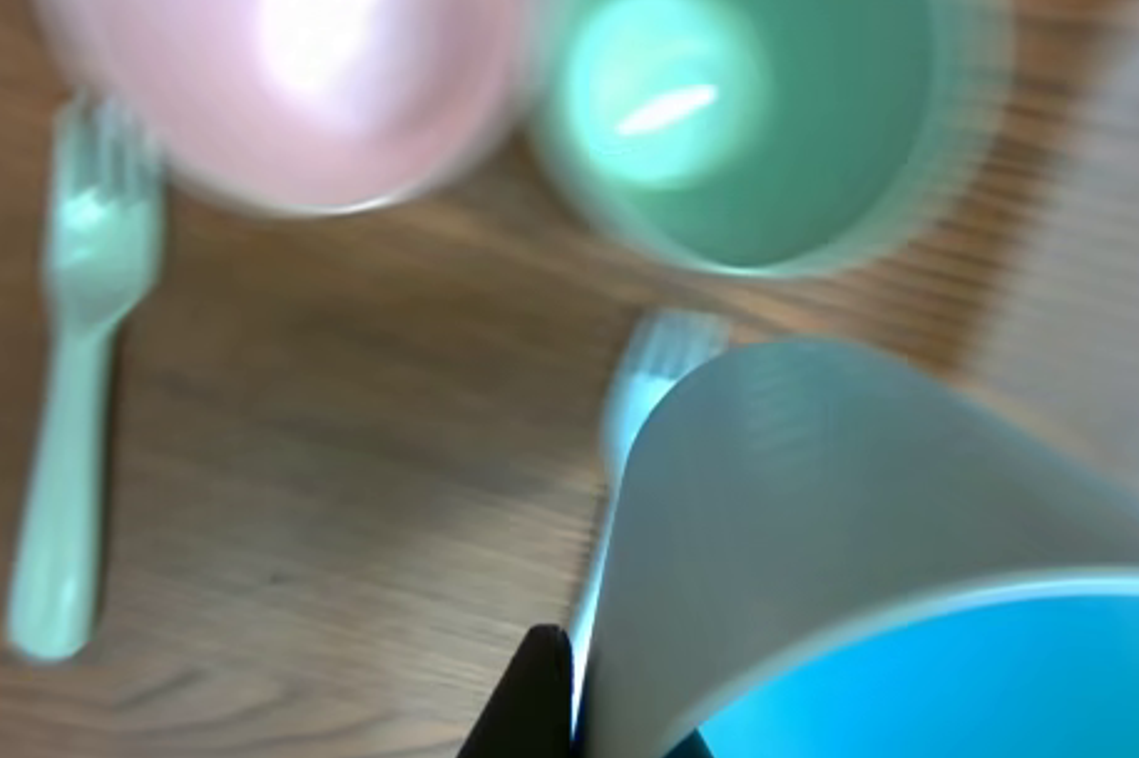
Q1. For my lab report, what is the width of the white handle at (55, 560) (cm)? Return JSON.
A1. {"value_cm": 1.9}

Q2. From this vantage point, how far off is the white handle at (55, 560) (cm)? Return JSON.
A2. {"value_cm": 22.4}

